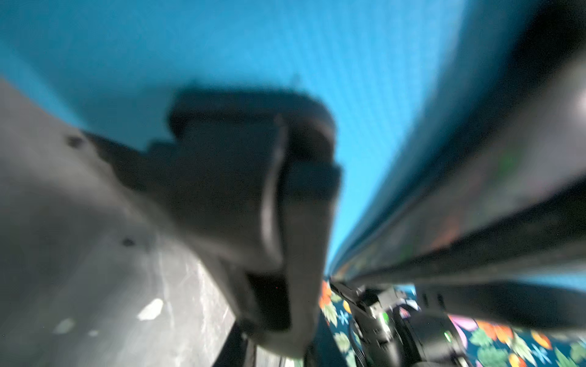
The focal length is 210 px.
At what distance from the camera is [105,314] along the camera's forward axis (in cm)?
7.6

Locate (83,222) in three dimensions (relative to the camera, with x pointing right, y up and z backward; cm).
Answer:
(-6.6, -1.2, -6.8)

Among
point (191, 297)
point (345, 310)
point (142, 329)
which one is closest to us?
point (142, 329)

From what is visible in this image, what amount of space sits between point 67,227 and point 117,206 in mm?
16

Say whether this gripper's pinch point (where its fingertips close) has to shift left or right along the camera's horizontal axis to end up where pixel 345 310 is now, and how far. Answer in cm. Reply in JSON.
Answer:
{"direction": "right", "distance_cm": 18.3}

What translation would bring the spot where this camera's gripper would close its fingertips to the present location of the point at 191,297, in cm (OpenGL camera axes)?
(-5.5, -1.3, -3.0)

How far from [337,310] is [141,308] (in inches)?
25.24

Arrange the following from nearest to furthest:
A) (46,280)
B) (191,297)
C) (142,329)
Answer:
1. (46,280)
2. (142,329)
3. (191,297)

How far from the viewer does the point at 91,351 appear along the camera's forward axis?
2.82 inches

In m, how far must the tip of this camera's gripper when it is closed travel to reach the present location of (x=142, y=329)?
0.063

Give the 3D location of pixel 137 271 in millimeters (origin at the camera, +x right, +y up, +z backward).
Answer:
(-63, -35, -88)

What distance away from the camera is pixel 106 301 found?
76 mm

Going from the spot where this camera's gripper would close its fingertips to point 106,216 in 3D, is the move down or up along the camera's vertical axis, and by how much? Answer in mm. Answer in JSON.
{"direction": "up", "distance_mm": 40}

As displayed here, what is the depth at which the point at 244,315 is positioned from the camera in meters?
0.063

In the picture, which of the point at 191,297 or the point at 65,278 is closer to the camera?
the point at 65,278

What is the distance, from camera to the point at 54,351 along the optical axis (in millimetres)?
62

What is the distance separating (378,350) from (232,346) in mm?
300

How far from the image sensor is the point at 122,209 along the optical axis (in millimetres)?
80

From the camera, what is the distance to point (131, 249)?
0.278 ft

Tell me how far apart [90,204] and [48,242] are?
0.56 inches

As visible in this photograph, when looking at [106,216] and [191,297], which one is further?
[191,297]

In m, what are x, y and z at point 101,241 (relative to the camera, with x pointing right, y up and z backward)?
(-0.065, -0.019, -0.073)

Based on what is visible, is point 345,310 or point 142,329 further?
point 345,310

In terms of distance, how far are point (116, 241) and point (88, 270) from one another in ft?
0.037

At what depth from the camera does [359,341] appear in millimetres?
307

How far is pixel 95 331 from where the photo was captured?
7.3 cm

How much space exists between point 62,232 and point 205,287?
93 millimetres
